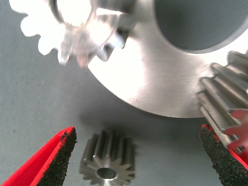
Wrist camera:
> What's the depth to the surface at (239,53)?
A: 7.8 centimeters B: 3.0 centimeters C: 4.8 centimeters
A
> How far does the camera sit from the larger gear at (224,105)?
A: 7.1 centimeters B: 13.7 centimeters C: 3.7 centimeters D: 1.9 centimeters
A
> the surface at (163,173) further from lens than the metal assembly at (155,77)
A: No B: Yes
B
> depth check: the surface at (84,123) vs the surface at (158,86), which is farther
A: the surface at (158,86) B: the surface at (84,123)
B
